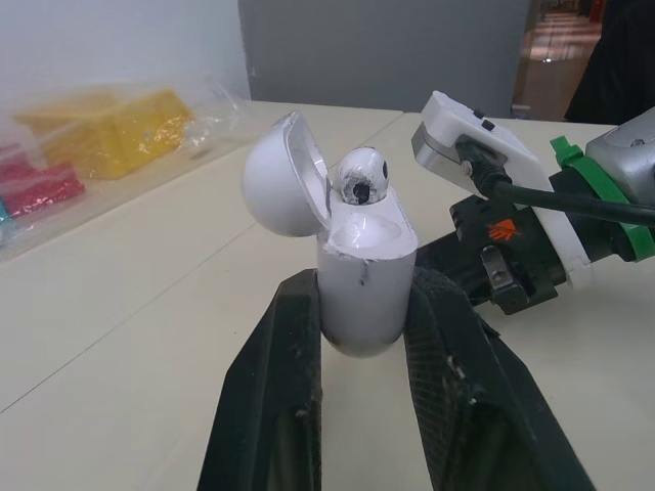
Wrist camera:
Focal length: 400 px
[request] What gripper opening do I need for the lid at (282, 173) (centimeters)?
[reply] About 1.8 cm.
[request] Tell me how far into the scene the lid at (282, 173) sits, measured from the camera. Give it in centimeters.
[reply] Close to 7.2 cm.
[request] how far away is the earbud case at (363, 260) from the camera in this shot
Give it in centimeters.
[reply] Roughly 7.4 cm from the viewpoint.
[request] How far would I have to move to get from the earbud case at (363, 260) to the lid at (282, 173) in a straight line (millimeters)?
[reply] I'd say 21 mm.
